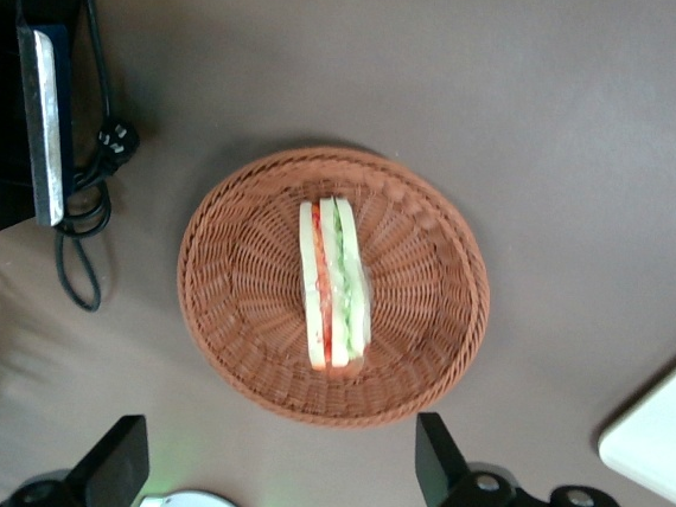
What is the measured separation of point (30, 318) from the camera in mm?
558

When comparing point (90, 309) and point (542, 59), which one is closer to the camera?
point (542, 59)

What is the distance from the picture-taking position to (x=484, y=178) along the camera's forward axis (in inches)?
16.48

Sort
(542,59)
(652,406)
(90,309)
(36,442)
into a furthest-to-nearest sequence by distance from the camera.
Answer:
1. (36,442)
2. (90,309)
3. (652,406)
4. (542,59)

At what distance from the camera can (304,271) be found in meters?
0.391

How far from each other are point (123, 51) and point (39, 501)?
42.1 centimetres

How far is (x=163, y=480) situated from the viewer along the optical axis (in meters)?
0.638

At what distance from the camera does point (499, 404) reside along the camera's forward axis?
51.0cm

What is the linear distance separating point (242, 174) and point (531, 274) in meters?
0.289

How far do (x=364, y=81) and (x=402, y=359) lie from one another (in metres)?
0.280

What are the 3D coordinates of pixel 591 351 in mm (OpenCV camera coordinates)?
(262, 101, 469)

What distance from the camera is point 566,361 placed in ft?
1.567

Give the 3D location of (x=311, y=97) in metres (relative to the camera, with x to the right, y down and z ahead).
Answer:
(-0.024, -0.139, 0.414)

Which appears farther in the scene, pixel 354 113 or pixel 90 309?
pixel 90 309

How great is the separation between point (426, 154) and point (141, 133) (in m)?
0.273

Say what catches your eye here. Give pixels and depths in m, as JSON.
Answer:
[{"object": "sandwich", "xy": [335, 283], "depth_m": 0.381}, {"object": "basket", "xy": [421, 231], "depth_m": 0.432}]

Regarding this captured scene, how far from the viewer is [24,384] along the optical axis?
1.978 ft

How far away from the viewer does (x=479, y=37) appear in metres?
0.377
